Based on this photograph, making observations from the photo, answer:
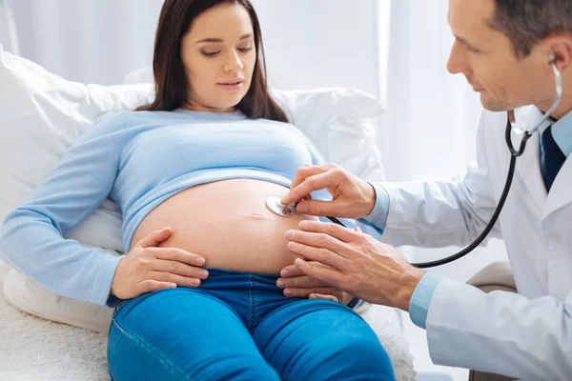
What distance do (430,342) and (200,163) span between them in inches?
25.7

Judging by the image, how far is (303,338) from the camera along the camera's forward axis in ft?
3.80

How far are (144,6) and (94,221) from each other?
3.47ft

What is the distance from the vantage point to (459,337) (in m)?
1.16

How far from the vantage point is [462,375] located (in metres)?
2.44

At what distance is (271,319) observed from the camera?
1255 millimetres

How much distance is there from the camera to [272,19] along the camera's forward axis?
2.40 m

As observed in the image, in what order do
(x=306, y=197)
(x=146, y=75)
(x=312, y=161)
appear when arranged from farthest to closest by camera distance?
(x=146, y=75) > (x=312, y=161) > (x=306, y=197)

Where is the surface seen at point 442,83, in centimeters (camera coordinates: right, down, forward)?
(54, -37, 236)

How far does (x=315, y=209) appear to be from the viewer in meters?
1.44

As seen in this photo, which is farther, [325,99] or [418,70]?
[418,70]

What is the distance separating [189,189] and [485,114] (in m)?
0.68

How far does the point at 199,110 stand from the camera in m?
1.77

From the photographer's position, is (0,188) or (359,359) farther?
(0,188)

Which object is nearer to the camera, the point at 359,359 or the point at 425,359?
the point at 359,359

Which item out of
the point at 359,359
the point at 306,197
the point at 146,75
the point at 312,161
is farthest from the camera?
the point at 146,75

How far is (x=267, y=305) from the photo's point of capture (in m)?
1.29

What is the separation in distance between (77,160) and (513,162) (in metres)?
0.93

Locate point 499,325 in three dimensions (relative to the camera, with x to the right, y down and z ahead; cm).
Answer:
(35, 22, 113)

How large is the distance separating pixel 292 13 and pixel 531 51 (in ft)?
4.47

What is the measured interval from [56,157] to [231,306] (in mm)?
673

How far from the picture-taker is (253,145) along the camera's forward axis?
1.61 m

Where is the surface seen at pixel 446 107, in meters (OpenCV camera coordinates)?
(0.55, -0.29, 2.37)
